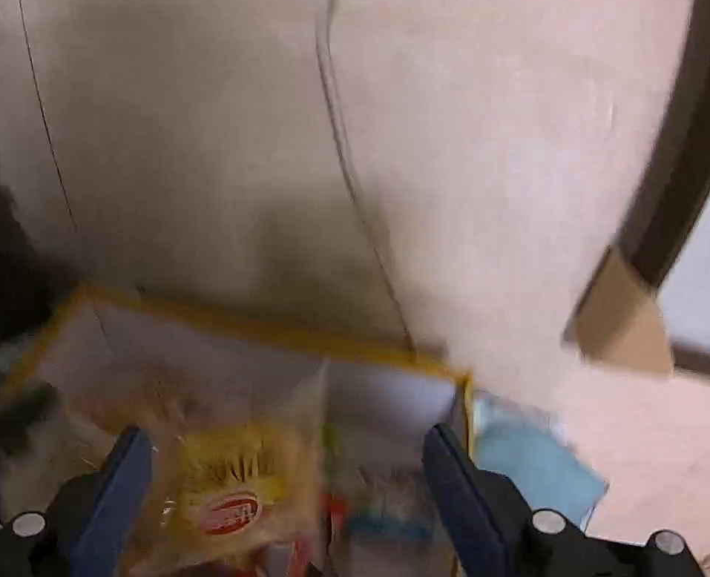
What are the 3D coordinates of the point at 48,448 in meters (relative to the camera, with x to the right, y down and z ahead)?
(-0.249, 0.131, 0.296)

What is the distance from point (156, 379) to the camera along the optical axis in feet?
1.194

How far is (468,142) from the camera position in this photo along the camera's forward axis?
0.280m

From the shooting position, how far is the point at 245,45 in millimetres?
259

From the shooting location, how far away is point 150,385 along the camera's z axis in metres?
0.357

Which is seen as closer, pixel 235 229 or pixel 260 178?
pixel 260 178

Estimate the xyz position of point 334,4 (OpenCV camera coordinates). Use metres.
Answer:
(-0.006, -0.168, 0.234)

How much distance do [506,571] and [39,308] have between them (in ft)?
1.524

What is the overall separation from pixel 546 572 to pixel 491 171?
0.871 feet

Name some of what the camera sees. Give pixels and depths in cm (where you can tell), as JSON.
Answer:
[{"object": "red label", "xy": [234, 503]}, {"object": "cloth", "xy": [532, 460], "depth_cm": 37.6}, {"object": "plugged grey cable", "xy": [337, 122]}]

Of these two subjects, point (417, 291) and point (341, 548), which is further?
point (417, 291)

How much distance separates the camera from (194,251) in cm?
38.9

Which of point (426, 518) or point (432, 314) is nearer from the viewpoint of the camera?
point (426, 518)

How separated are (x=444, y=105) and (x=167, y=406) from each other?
312mm

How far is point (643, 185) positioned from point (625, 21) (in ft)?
0.368

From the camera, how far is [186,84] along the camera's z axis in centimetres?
28.1

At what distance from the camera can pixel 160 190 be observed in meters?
0.350

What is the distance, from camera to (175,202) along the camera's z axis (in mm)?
355
